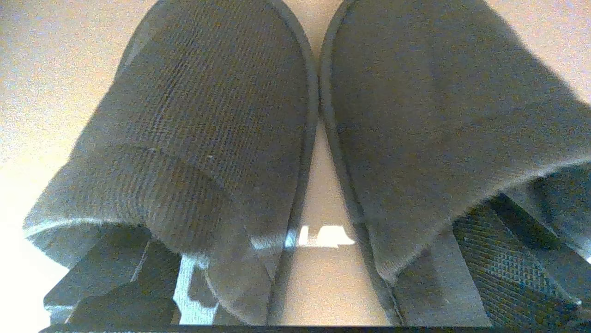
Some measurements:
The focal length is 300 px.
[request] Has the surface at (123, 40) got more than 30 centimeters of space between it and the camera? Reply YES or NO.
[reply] NO
